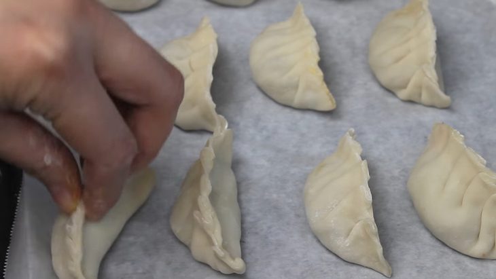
Can you measure the point at (354, 85) to the dumpling @ (211, 206)?
Answer: Roughly 15.5 cm in a straight line.
For this image, determine the depth of the point at (354, 85).
Answer: 62.7 cm, roughly.
depth check: the point at (355, 22) vs the point at (433, 198), which is farther
Answer: the point at (355, 22)
Give me the depth of the dumpling @ (211, 206).
Answer: Roughly 51.6 cm from the viewpoint.
Tell me the distance between the camera and the point at (237, 187).
Answer: It's roughly 55.9 cm from the lens.
Let me check the distance from the point at (237, 187) to the point at (433, 198).
Answer: My estimate is 10.7 cm.
